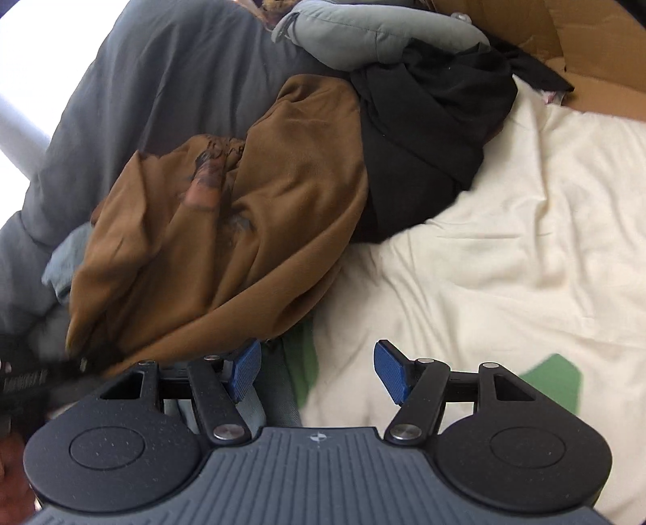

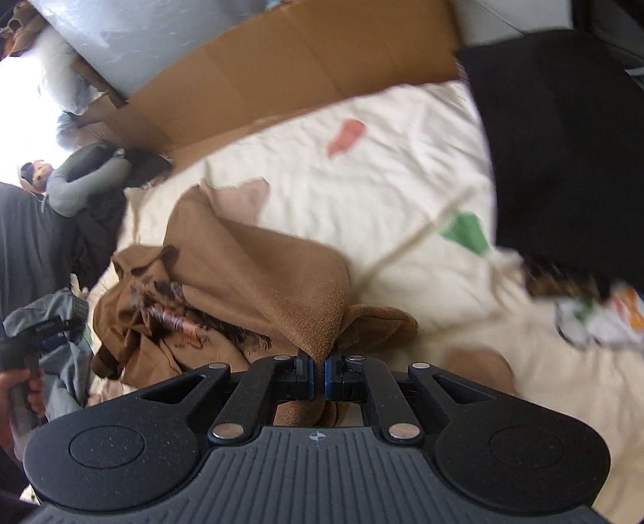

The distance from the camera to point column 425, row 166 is 33 cm.
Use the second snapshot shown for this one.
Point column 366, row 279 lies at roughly 30 cm from the camera.
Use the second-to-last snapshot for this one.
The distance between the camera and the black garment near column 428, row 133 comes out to 24 cm.
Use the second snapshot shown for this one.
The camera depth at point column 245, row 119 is 58 cm.
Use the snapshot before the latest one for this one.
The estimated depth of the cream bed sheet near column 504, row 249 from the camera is 19 cm.
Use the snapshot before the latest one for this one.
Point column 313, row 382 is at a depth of 22 cm.
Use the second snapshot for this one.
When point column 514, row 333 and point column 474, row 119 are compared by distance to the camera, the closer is point column 514, row 333.
